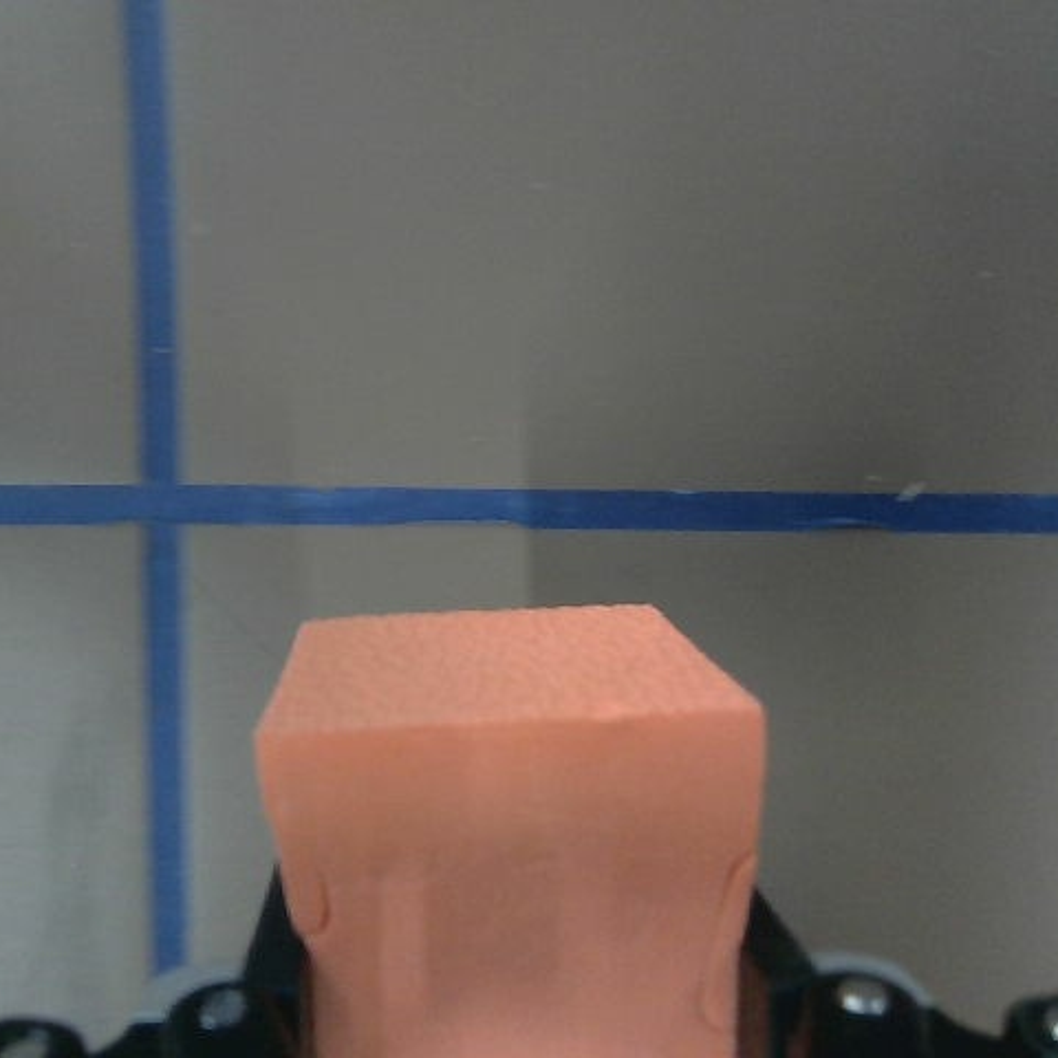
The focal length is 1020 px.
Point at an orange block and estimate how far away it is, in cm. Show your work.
Location: (514, 794)
Edge pixels: (276, 832), (757, 832)
Size in the image = 757 - 276 = 481 px
True size: about 5.7 cm
Depth = focal length * true size / size in the image = 1020 * 5.7 / 481 = 12.1 cm
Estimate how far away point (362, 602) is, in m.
0.26
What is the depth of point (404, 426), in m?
0.25
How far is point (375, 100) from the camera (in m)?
0.24
